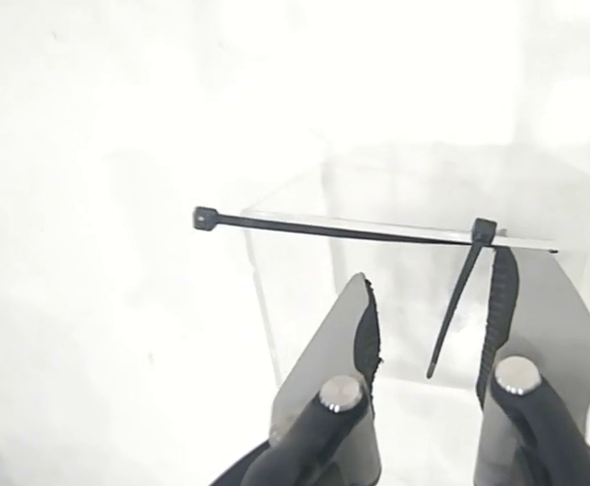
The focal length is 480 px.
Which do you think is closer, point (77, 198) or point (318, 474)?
point (318, 474)

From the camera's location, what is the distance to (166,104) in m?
0.166

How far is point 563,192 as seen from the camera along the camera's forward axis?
11.7cm

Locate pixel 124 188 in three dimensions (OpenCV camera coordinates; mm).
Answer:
(-57, -18, 191)

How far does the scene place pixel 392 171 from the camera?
14.0 cm

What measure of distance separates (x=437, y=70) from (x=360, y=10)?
0.99 inches

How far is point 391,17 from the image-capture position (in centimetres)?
12.2

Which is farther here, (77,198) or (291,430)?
(77,198)

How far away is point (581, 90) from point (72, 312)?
0.230 m

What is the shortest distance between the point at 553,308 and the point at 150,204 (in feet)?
0.494

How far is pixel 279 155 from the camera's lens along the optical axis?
0.156 meters

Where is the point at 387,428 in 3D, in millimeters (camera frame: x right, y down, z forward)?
(42, 84, 192)

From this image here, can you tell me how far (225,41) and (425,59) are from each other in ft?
0.194

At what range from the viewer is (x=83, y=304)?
236 millimetres

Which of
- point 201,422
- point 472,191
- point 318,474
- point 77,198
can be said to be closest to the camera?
point 318,474

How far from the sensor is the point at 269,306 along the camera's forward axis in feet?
0.618

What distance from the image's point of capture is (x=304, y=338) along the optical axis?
18.8cm

